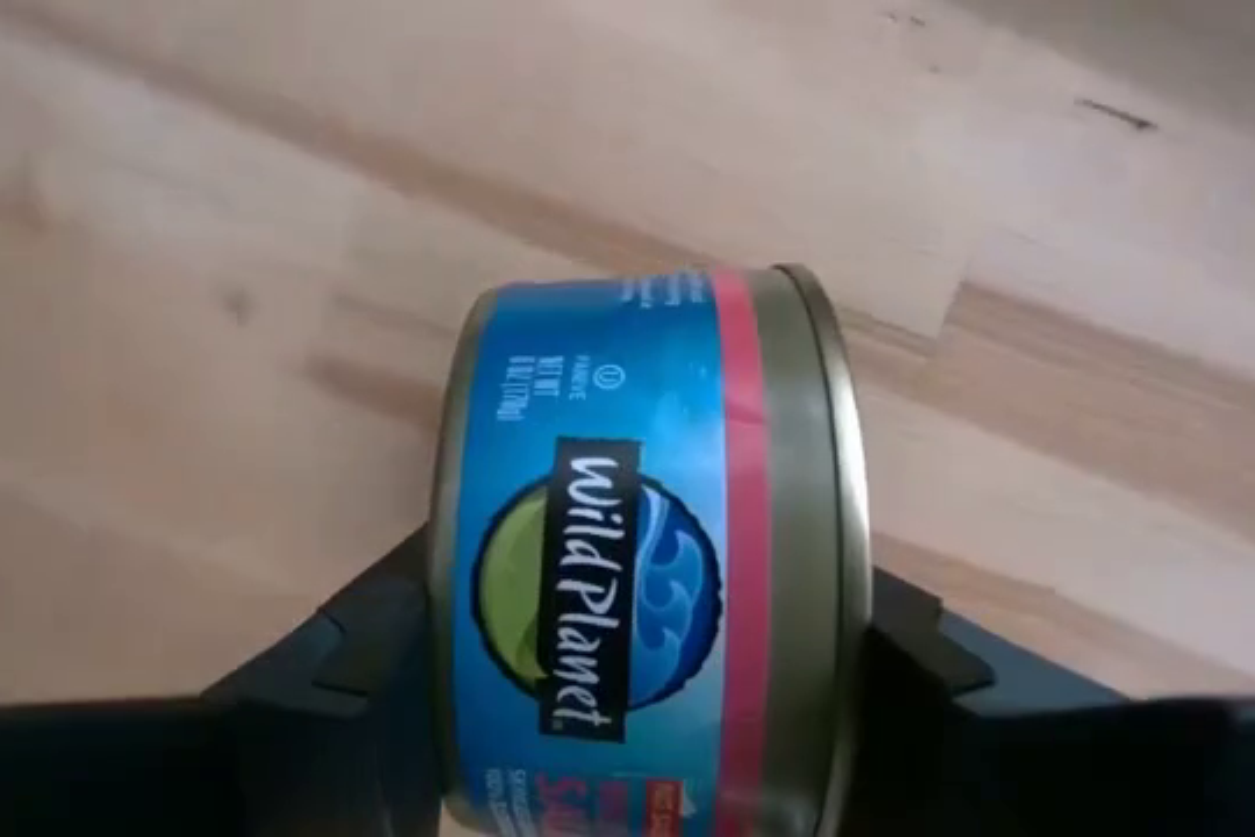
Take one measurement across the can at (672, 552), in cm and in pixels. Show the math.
Actual size ≈ 4.3 cm
Endpoints: (428, 558), (867, 548)
Apparent size = √((867 − 428)² + (558 − 548)²) = 439 px
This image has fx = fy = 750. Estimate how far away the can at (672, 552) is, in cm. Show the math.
Distance = focal length × actual size ÷ apparent size = 750 × 4.3 ÷ 439 = 7.3 cm
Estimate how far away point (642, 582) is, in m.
0.072
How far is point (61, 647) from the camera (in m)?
0.168
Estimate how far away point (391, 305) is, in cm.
15.9
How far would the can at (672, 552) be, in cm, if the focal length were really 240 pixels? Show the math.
Distance = focal length × actual size ÷ apparent size = 240 × 4.3 ÷ 439 = 2.4 cm
